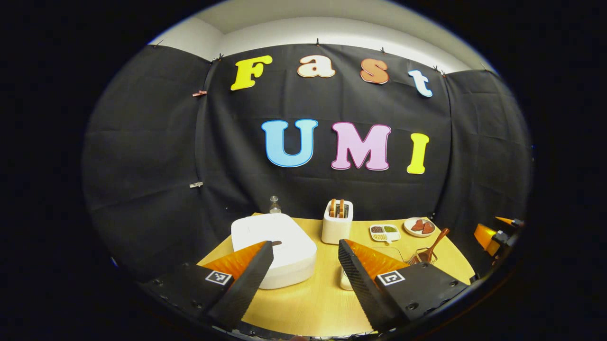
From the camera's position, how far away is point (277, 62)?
0.745 meters

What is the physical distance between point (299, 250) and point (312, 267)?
0.295 feet

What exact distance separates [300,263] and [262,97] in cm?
96.5

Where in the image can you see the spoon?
[437,242]

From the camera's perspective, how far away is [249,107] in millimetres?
832

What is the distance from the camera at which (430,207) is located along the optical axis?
76.4cm

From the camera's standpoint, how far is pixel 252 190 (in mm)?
911

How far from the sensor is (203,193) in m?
0.902

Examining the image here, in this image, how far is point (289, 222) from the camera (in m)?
0.545

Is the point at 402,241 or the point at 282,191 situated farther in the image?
the point at 282,191

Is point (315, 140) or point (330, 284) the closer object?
point (330, 284)

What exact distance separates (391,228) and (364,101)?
0.806m

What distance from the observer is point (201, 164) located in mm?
870

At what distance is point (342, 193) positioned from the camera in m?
0.872

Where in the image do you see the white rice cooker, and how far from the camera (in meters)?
(292, 254), 0.344 meters

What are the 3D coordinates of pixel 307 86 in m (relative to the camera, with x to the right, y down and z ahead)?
(0.016, -0.588, 0.760)

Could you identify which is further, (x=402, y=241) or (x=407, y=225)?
(x=407, y=225)

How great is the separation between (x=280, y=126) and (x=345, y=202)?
1.970ft

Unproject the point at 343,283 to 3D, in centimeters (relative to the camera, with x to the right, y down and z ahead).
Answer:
(11.7, 38.1, 33.7)
